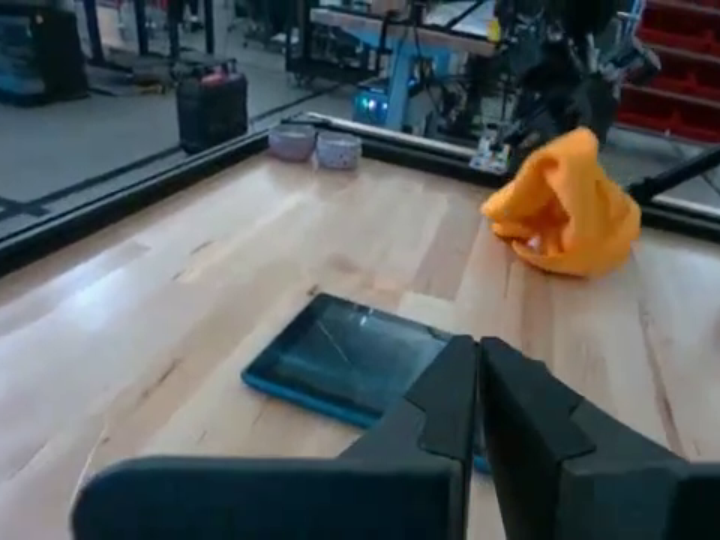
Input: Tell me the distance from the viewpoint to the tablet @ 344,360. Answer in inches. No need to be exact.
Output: Around 13in.
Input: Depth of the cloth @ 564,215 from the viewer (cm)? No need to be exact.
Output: Around 50cm.
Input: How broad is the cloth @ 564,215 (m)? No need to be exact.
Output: Around 0.12m.
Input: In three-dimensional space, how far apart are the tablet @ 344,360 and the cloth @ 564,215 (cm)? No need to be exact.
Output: Around 29cm.
